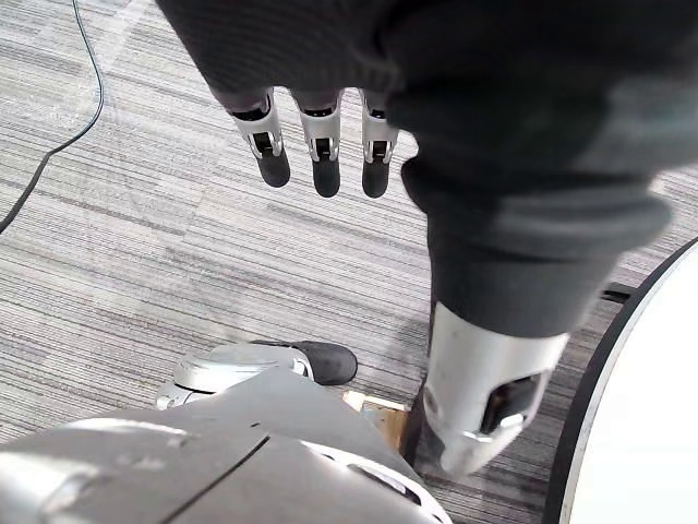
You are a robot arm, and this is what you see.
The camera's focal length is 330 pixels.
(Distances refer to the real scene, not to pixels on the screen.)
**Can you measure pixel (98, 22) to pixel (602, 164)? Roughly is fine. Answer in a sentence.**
They're about 1171 millimeters apart.

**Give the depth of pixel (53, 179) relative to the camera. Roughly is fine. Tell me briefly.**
Close to 667 millimeters.

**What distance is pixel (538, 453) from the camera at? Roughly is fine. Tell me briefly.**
Looks like 594 millimeters.

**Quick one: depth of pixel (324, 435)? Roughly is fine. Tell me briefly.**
Roughly 157 millimeters from the viewpoint.

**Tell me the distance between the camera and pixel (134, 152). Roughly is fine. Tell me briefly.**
Estimated at 695 millimeters.

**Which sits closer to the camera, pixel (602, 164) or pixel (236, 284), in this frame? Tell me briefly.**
Pixel (602, 164).

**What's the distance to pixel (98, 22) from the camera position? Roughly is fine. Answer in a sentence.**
I'd estimate 797 millimeters.

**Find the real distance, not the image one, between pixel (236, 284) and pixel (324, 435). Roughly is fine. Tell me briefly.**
Approximately 524 millimeters.

